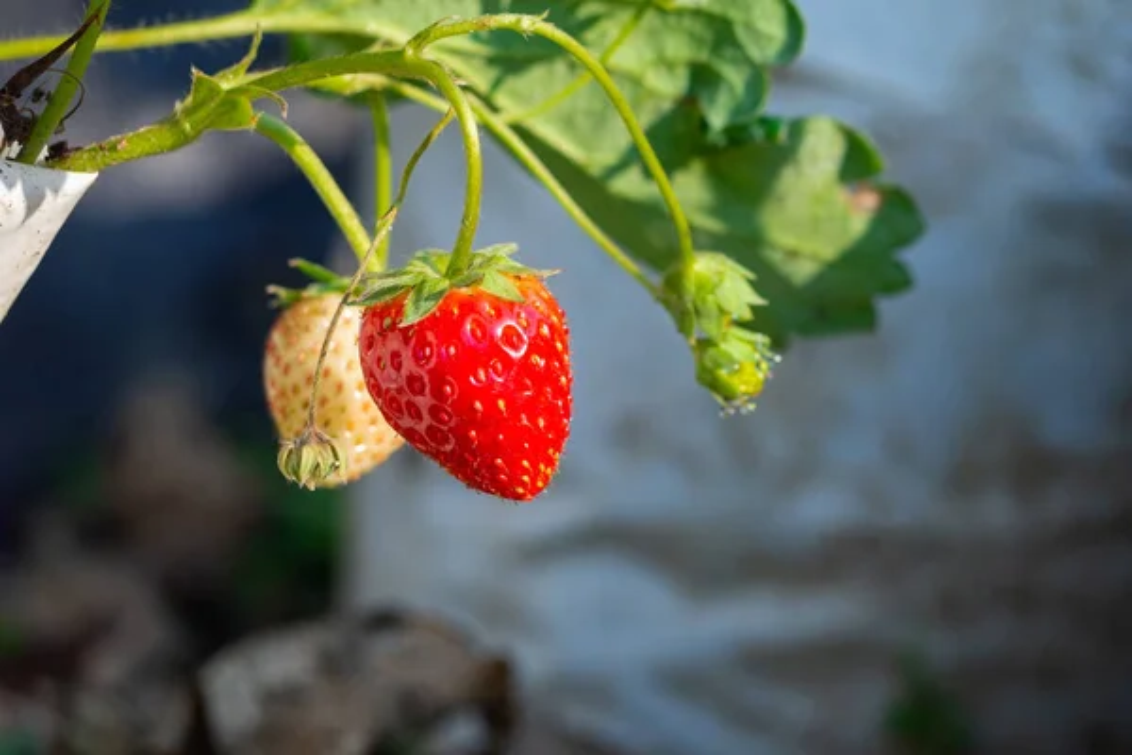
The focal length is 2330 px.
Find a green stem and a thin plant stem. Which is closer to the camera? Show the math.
Green stem: pixel (527, 163), depth ~ 36.9 cm
Thin plant stem: pixel (366, 257), depth ~ 31.6 cm
Depths: 31.6 < 36.9
Closer to the camera: thin plant stem
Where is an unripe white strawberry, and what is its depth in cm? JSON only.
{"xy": [334, 389], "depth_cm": 37.1}
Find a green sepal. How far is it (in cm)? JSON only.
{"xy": [440, 282], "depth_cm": 33.3}
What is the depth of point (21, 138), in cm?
32.1
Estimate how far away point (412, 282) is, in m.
0.331
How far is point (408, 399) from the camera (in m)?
0.336
